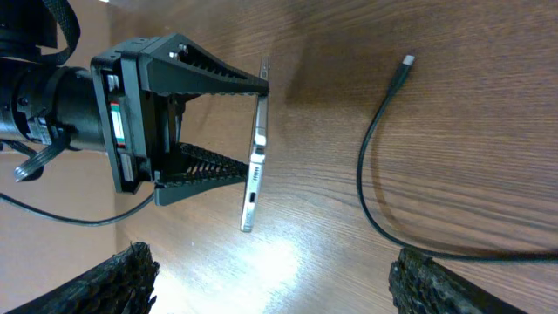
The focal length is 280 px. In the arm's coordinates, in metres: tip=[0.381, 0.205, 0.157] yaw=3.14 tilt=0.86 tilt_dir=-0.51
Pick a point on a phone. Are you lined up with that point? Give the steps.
Phone: pixel (256, 153)
Where the gripper would land if lowered vertically: (434, 196)
Gap right in the image ≈ -0.047 m
Gap up in the image ≈ 0.034 m
Image right, in the arm's axes = (cos(yaw), sin(yaw)) = (cos(3.14), sin(3.14)) = (-1.000, 0.002)
Image up, in the arm's axes = (-sin(yaw), cos(yaw)) = (-0.002, -1.000)
Move = gap right × image right + gap up × image up = -0.047 × (-1.000, 0.002) + 0.034 × (-0.002, -1.000) = (0.047, -0.034) m
New position = tip + move = (0.381, 0.205) + (0.047, -0.034) = (0.428, 0.171) m
Distance to move = √(0.047² + (-0.034)²) = 0.058 m
Lined up (within 0.02 m)? 0.058 ≥ 0.02, so no
